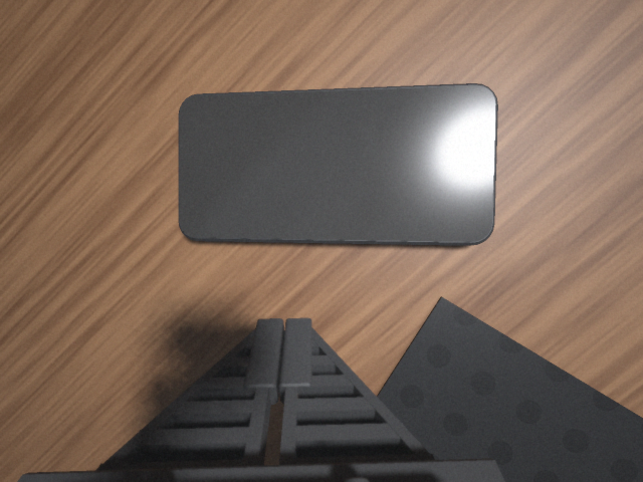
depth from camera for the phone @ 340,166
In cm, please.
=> About 14.2 cm
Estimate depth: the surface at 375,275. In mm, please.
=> About 150 mm
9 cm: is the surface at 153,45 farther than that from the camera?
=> Yes
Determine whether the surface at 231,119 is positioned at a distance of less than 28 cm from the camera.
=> Yes
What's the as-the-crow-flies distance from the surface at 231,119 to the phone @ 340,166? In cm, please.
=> About 6.1 cm
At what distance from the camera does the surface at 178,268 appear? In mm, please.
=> About 161 mm
